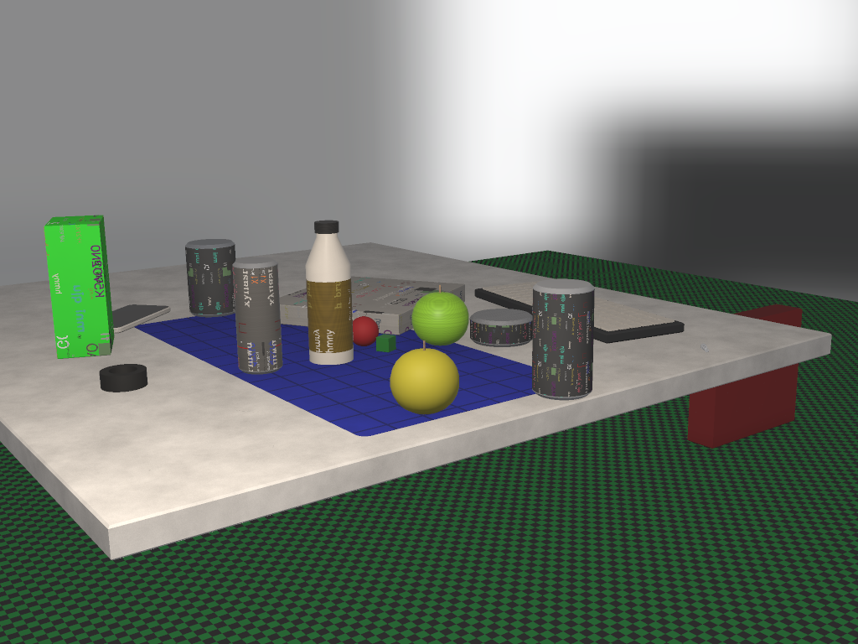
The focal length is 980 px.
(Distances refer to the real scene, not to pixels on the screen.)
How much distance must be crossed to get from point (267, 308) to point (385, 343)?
17.7 cm

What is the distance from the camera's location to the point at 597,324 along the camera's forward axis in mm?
1325

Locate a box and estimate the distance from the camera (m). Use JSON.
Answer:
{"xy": [80, 286], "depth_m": 1.246}

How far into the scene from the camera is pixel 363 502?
9.483 feet

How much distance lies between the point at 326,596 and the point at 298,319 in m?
1.14

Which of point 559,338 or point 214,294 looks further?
point 214,294

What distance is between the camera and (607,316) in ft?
4.51

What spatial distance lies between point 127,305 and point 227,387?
493 millimetres

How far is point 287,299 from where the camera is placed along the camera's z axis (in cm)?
146.0

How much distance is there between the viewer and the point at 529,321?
4.237 ft

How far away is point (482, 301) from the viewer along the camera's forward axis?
5.152 feet

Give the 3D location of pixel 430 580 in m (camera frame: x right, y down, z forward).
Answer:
(0.003, 0.637, 2.420)

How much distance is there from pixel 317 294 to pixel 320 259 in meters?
0.04

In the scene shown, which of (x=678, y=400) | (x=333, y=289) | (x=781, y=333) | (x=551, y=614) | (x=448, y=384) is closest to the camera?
(x=448, y=384)

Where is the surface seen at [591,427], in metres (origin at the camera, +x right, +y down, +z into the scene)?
(0.580, 0.376, 3.513)

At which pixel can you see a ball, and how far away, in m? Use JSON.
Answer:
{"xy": [364, 331], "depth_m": 1.276}

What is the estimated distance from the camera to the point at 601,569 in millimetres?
2461

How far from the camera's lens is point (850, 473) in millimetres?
3054

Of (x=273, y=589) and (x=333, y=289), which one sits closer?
(x=333, y=289)
